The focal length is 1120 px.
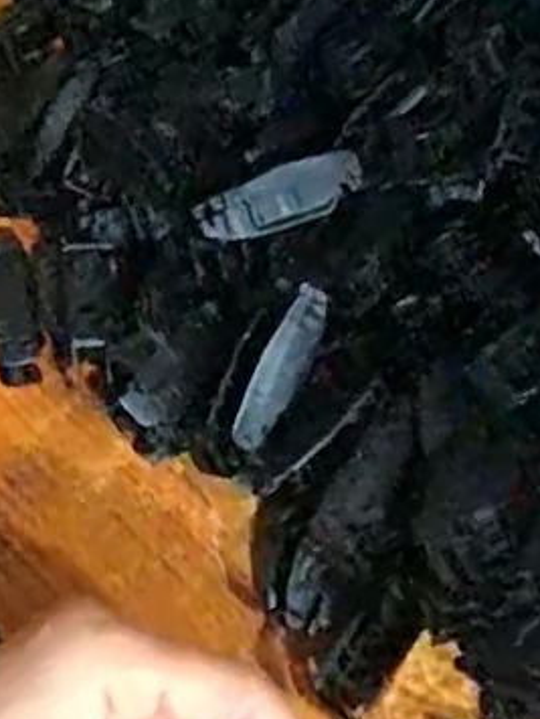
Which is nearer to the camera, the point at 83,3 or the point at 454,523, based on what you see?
the point at 454,523

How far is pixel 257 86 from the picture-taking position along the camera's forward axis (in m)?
0.35

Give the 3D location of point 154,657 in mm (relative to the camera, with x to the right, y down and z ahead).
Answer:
(-25, 63, 249)

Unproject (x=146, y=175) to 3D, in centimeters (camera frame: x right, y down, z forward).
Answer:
(-4.0, -5.9, 35.7)

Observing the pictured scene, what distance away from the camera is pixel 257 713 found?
0.25 m

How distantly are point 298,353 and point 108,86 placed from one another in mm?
120

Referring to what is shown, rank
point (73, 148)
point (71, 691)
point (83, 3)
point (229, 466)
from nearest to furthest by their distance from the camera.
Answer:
point (71, 691) < point (229, 466) < point (73, 148) < point (83, 3)

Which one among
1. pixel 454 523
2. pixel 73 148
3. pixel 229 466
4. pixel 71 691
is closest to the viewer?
pixel 71 691

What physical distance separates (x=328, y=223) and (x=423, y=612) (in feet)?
0.37

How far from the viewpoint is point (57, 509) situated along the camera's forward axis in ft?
1.10

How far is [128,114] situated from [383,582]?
167mm

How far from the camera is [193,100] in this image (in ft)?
1.17

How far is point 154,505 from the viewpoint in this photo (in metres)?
0.34

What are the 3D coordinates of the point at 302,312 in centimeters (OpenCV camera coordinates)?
(0.9, -1.3, 31.7)

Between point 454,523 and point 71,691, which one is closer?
point 71,691

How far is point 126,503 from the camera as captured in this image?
0.34 m

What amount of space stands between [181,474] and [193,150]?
10.2 centimetres

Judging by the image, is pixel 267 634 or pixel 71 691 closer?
pixel 71 691

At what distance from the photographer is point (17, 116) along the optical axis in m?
0.38

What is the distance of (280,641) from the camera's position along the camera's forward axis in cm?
32.3

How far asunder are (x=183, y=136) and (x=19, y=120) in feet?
0.21

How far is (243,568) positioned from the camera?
0.33m
